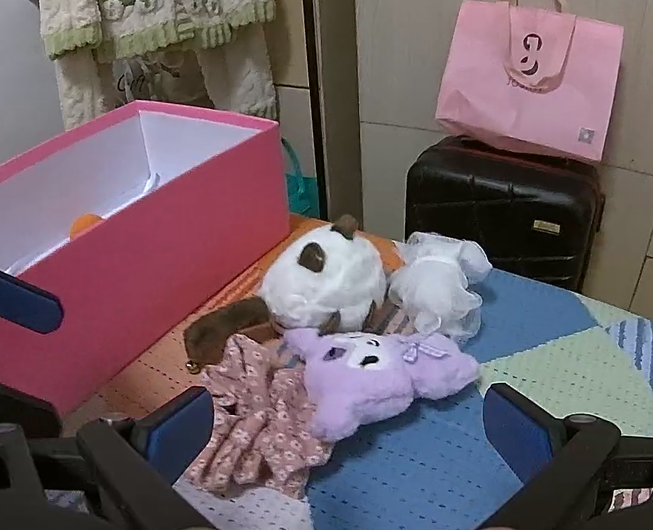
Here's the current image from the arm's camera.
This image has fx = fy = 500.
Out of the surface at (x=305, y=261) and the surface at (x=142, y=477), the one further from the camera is the surface at (x=305, y=261).
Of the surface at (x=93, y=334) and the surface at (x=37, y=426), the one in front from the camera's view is the surface at (x=37, y=426).
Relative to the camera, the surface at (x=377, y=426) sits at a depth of twenty-nine centimetres.
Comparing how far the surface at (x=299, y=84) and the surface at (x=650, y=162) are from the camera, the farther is the surface at (x=299, y=84).
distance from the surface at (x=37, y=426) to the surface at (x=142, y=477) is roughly nine centimetres
